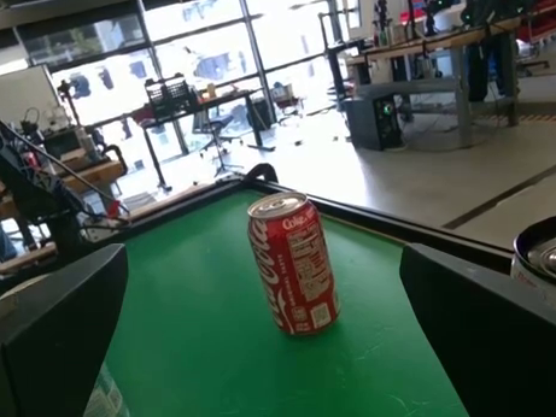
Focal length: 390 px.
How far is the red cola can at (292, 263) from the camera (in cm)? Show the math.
Real span: about 5.9 cm
Edges: (259, 273), (327, 254)
Apparent span = sqrt((327 - 259)^2 + (273 - 254)^2) = 71 px
Distance from the camera = focal length * real span / apparent span = 390 * 5.9 / 71 = 32.4 cm
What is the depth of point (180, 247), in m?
0.608
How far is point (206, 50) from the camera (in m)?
4.463
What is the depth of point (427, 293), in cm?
10.3
